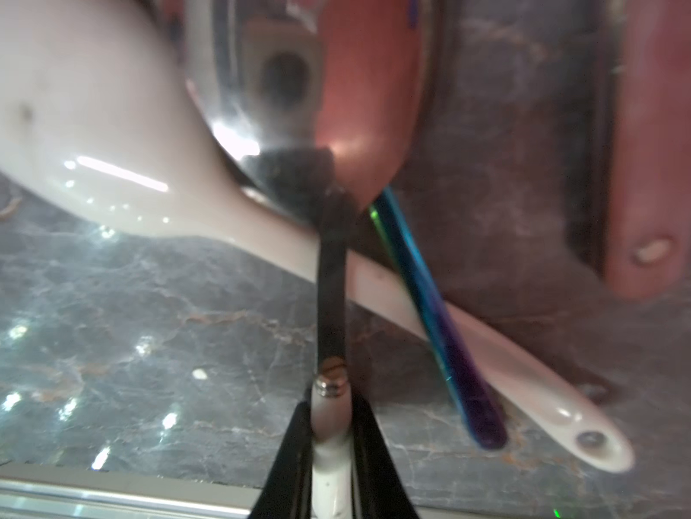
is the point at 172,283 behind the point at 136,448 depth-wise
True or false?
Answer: False.
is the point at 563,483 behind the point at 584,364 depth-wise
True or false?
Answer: True.
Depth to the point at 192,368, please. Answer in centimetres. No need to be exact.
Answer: 9
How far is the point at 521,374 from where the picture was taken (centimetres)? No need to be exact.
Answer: 8
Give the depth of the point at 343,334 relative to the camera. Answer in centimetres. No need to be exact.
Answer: 8
